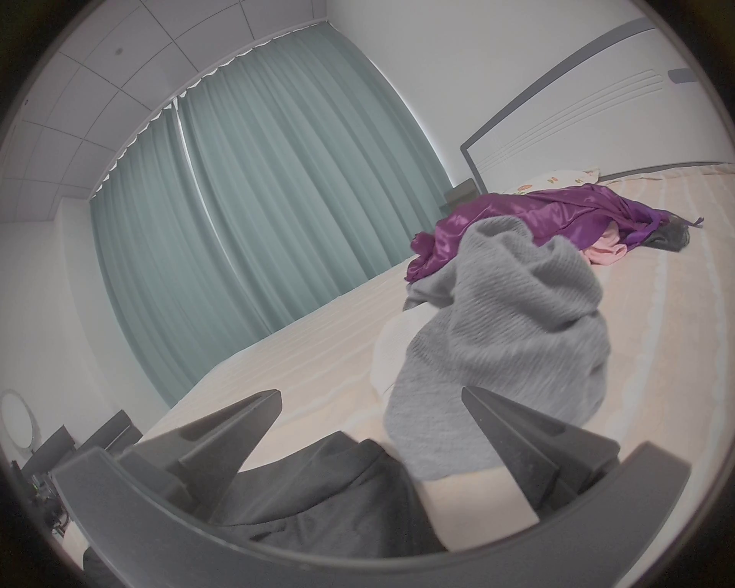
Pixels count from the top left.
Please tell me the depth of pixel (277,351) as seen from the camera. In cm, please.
It's 60.8 cm away.

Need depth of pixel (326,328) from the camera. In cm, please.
I'd say 56.0 cm.

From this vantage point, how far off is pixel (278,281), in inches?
It's roughly 49.7 in from the lens.

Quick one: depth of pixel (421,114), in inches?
Approximately 43.0 in.

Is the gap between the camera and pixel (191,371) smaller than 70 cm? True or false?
False

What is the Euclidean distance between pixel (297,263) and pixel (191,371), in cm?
About 142.0 cm apart.

